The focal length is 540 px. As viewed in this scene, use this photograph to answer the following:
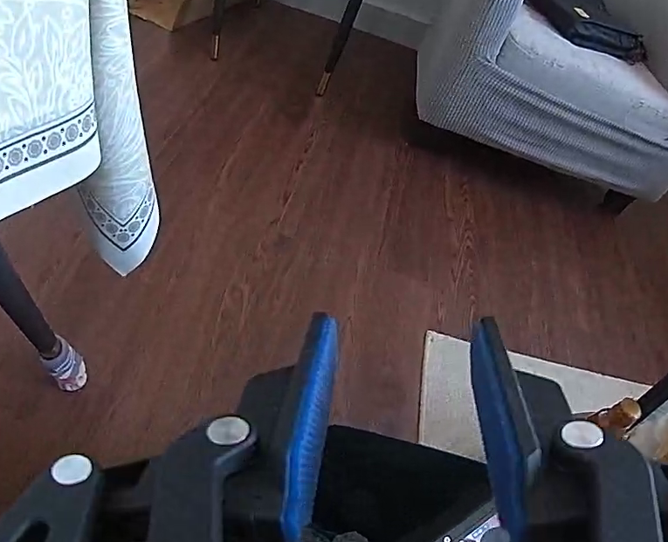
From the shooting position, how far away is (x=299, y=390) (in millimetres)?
98

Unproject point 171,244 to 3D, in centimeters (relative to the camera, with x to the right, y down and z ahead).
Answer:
(-27.3, -3.8, 87.5)

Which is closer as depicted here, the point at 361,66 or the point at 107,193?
the point at 107,193

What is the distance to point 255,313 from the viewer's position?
0.835 meters

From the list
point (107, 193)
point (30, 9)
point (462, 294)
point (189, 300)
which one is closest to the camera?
point (30, 9)

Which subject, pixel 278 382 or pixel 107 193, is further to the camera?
pixel 107 193

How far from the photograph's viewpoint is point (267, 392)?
10.1 cm

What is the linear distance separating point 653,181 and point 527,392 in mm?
1270

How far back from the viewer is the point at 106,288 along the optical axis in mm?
786

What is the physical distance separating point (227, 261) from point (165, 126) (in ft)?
1.226

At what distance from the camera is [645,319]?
1057 mm

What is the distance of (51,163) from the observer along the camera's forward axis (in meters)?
0.299

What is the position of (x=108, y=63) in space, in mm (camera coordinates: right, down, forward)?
(-157, -134, 323)

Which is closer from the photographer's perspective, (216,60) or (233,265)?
(233,265)

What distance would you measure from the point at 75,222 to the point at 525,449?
35.76 inches

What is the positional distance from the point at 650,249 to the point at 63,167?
4.481ft

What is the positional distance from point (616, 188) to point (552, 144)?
22.9cm

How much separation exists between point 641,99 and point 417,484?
37.28 inches

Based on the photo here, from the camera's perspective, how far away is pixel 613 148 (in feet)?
3.482

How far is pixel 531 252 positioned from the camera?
110.3 cm

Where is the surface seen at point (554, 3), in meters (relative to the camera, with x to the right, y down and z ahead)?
(0.520, -0.634, 1.091)

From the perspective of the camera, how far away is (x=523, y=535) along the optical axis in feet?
0.230

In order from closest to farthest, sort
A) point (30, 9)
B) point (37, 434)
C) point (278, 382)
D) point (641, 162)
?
point (278, 382), point (30, 9), point (37, 434), point (641, 162)
